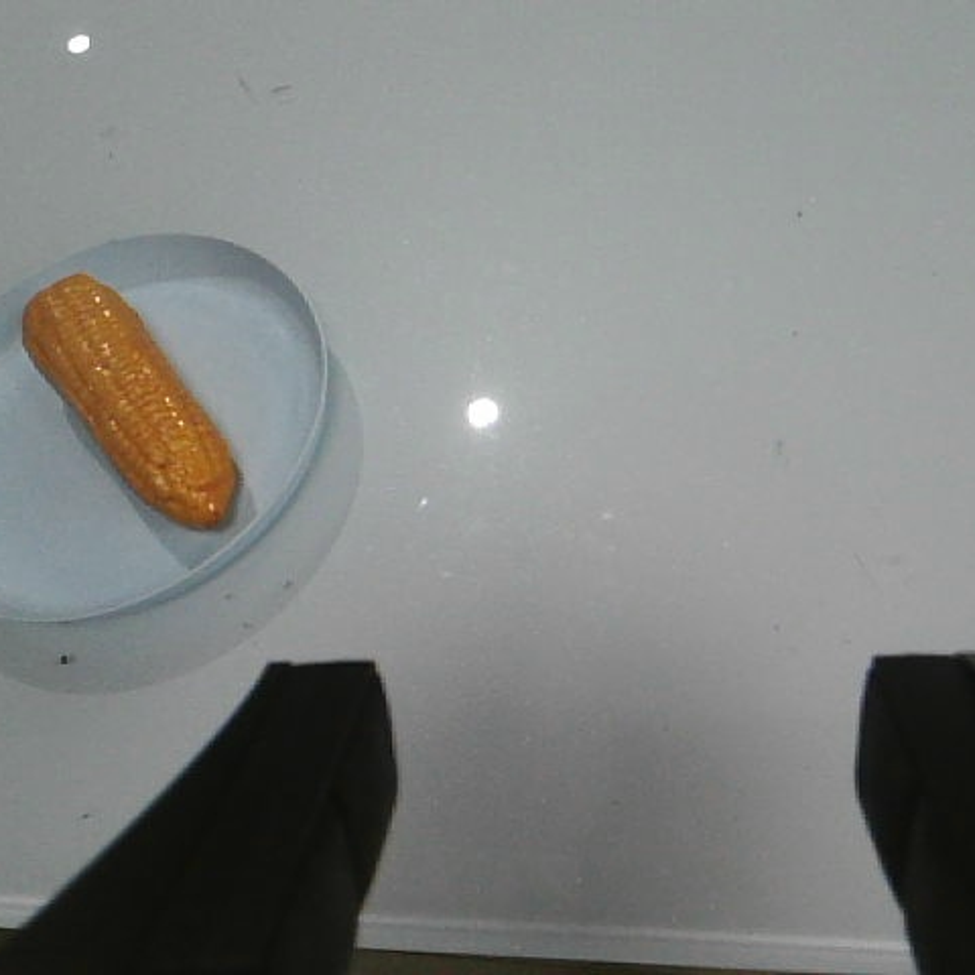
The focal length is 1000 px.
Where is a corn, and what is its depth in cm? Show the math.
Pixel: (86, 340)
Endpoints: (94, 434), (175, 372)
Apparent size = sqrt((175 - 94)^2 + (434 - 372)^2) = 102 px
Actual size: about 3.8 cm
Depth = focal length * actual size / apparent size = 1000 * 3.8 / 102 = 37.3 cm
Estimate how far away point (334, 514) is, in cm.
40.2
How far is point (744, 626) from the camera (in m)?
0.363
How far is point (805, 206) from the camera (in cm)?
44.7
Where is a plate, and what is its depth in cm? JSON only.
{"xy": [59, 543], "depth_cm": 40.9}
